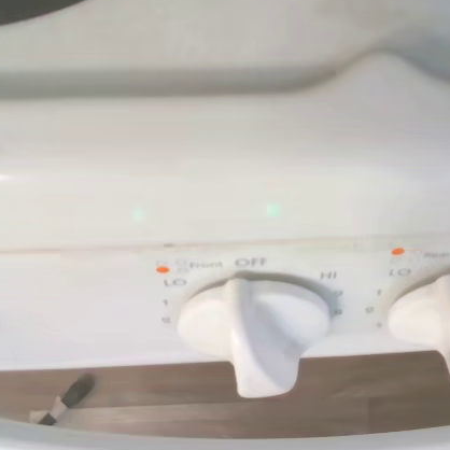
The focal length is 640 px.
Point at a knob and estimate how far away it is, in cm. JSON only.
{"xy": [256, 324], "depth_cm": 19.4}
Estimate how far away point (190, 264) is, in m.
0.190
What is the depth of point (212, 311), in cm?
19.8
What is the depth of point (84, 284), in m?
0.196
